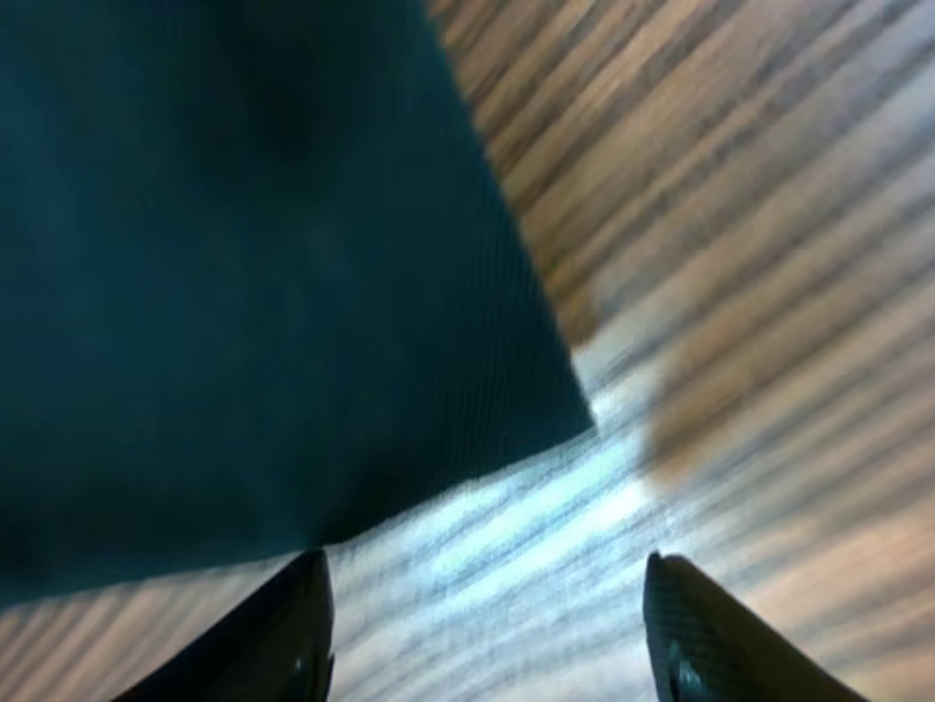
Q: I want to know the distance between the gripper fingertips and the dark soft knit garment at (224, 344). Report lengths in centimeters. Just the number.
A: 5.8
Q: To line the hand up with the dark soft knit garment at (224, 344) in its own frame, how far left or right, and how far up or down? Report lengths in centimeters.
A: 4.5 left, then 2.9 up
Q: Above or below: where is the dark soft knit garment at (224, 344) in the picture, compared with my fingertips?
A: above
